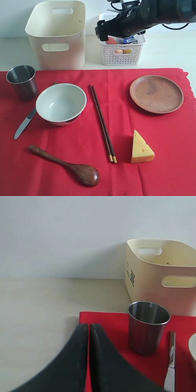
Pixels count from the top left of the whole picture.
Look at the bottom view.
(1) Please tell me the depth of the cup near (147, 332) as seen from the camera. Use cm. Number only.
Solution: 35.5
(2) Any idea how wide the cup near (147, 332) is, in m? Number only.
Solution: 0.064
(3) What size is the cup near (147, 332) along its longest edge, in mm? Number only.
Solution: 103
